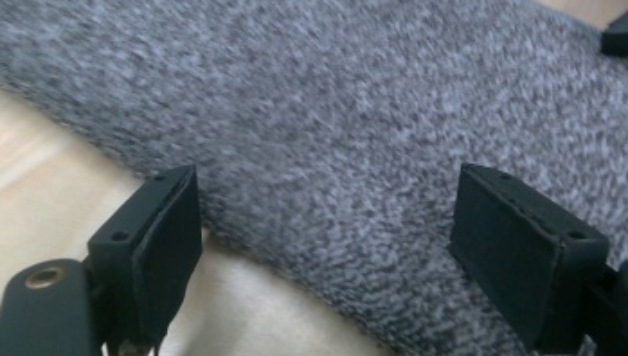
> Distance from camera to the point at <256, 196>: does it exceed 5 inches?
no
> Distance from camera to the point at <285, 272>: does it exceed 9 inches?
no
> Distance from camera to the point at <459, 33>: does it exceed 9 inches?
no
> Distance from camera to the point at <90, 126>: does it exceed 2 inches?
yes
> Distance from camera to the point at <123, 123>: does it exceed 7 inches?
no
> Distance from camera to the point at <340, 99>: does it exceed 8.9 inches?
no
